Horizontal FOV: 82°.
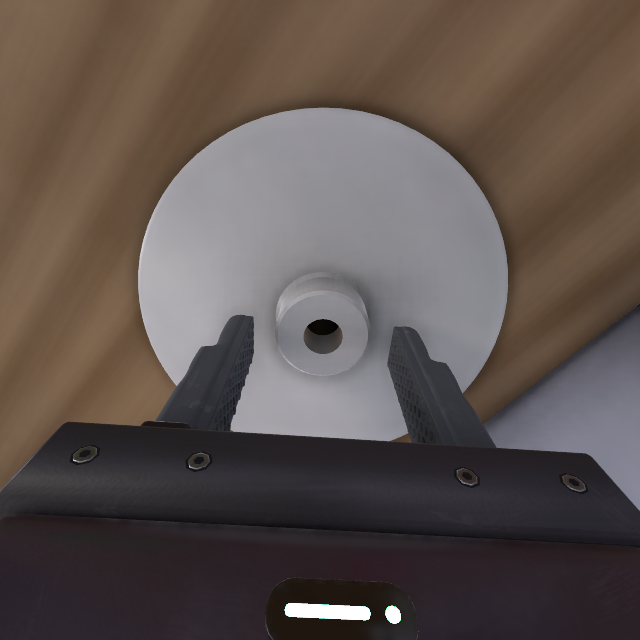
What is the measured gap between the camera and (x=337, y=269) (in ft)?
0.57

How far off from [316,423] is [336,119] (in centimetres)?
15.8

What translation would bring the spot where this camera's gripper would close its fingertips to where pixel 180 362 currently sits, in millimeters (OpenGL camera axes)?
(-77, -14, -34)

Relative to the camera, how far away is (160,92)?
0.503 feet

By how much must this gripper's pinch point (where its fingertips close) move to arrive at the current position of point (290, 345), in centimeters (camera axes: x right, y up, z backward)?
(-1.5, -0.3, -0.4)

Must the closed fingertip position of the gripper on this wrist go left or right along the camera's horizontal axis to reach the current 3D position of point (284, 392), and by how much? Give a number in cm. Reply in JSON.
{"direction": "left", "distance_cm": 2.1}

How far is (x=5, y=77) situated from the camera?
151 mm

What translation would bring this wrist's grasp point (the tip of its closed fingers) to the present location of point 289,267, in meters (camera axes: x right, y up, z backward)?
(-0.016, 0.034, -0.011)

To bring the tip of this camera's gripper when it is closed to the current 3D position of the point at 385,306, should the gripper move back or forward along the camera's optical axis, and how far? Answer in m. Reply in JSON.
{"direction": "forward", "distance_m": 0.019}

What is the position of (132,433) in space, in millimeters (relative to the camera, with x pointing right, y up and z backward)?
(-37, -23, -72)

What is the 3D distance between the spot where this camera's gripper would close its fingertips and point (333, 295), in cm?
2.1

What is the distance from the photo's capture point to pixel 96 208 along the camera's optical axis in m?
0.17

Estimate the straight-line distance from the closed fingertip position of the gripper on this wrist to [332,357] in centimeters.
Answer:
1.2

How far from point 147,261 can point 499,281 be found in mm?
170

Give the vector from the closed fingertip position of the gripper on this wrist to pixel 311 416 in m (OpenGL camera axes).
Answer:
(-0.006, -0.047, -0.049)

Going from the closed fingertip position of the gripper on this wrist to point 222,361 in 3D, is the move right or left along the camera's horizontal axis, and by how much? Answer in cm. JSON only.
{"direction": "left", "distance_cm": 3.4}

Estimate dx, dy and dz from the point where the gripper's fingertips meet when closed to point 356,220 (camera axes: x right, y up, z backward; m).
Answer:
(0.016, 0.054, -0.002)

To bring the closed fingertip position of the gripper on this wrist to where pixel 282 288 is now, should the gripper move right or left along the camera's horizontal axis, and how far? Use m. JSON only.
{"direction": "left", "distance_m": 0.020}

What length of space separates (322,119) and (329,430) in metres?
0.16

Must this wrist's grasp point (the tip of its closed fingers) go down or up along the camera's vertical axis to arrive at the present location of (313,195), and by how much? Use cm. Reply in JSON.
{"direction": "up", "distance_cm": 6.4}
